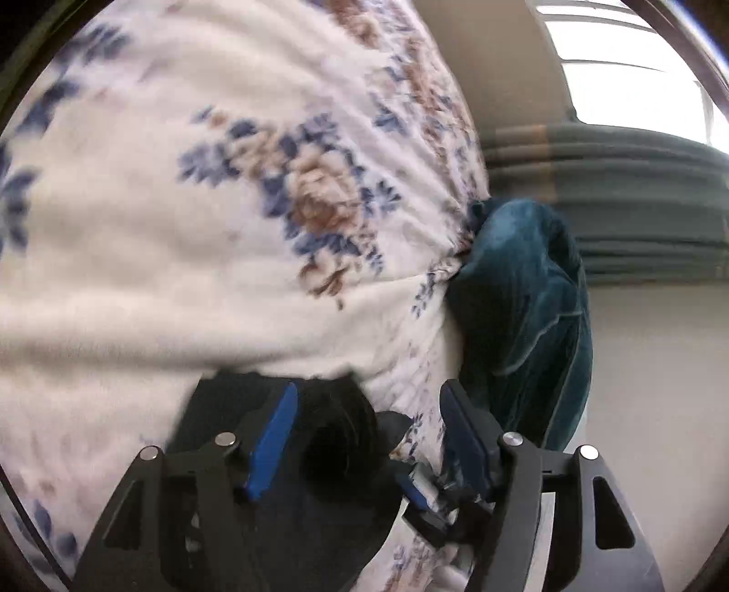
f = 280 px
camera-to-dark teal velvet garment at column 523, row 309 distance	45.3 centimeters.
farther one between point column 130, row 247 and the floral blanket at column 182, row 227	The floral blanket at column 182, row 227.
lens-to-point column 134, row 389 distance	10.6 centimeters.
